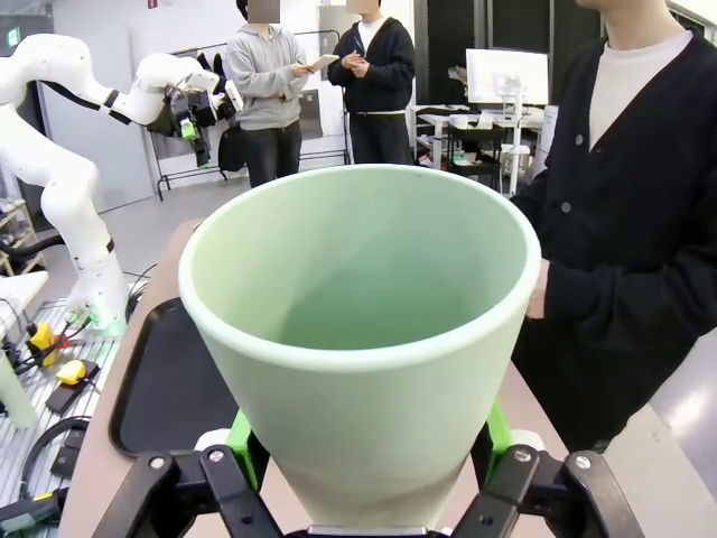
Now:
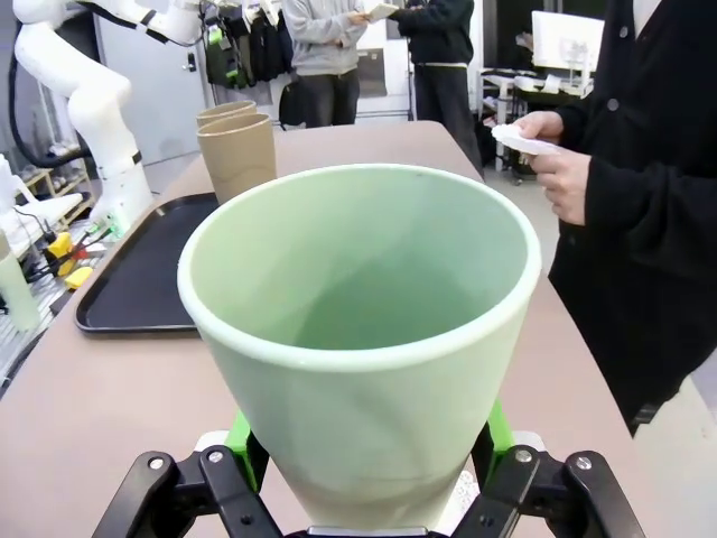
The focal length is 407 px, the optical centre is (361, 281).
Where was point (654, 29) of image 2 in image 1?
[608, 142]
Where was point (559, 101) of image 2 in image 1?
[493, 136]
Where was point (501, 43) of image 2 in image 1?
[433, 76]
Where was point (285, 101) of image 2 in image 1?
[223, 148]
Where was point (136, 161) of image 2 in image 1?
[110, 250]
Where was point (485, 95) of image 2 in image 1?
[419, 133]
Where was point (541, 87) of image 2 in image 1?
[475, 124]
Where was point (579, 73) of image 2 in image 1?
[512, 105]
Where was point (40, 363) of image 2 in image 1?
[88, 487]
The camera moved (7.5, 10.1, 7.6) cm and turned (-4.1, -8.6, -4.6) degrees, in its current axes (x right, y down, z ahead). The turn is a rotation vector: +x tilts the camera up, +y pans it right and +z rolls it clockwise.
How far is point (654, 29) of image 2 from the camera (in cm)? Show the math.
In image 1: (608, 142)
Lens distortion: too large to triangulate
Depth by eye ≈ 30.9 cm
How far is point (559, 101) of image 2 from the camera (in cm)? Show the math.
In image 1: (493, 136)
Lens distortion: too large to triangulate
Depth by eye ≈ 245.2 cm
